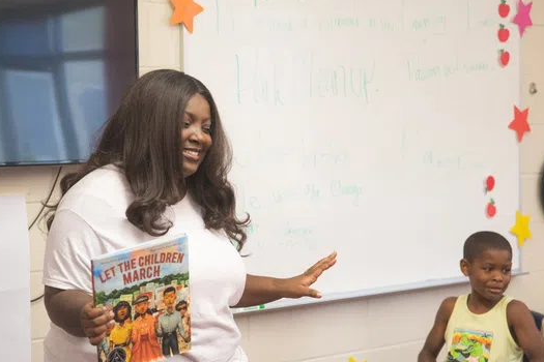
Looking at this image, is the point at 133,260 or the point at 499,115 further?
the point at 499,115

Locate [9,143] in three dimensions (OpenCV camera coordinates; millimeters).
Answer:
(-676, -98, 2096)

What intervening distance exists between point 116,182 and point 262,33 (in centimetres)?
108

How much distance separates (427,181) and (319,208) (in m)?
0.47

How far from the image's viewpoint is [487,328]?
2.53 metres

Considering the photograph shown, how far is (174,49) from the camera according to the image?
2411mm

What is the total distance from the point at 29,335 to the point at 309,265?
92 centimetres

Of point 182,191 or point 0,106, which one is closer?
point 182,191

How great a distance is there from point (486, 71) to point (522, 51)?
0.22m

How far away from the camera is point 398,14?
2.84 metres

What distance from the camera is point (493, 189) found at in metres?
3.09

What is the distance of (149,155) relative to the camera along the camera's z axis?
1.64m

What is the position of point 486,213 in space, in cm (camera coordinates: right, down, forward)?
(79, 12, 308)

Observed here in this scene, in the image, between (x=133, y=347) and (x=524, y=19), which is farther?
(x=524, y=19)

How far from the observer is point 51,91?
2158 mm

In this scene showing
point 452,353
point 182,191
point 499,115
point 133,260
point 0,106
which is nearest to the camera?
point 133,260

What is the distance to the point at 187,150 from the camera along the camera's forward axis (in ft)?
5.59

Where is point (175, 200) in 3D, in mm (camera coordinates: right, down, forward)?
(-196, 39, 1665)

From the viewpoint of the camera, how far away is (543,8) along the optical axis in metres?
3.25

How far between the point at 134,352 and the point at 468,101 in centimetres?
193

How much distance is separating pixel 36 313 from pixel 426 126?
149 cm

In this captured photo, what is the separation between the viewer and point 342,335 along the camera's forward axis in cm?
279

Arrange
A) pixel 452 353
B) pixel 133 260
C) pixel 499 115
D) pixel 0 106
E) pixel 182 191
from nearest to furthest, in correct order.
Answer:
pixel 133 260, pixel 182 191, pixel 0 106, pixel 452 353, pixel 499 115
